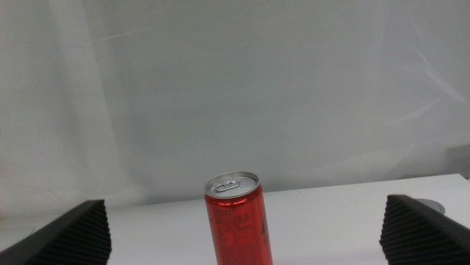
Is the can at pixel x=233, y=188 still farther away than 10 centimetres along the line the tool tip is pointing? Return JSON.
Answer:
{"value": true}
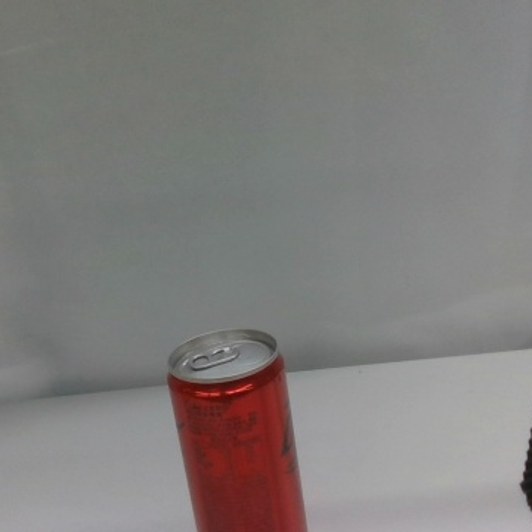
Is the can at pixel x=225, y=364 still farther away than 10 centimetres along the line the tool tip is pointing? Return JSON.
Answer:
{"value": true}
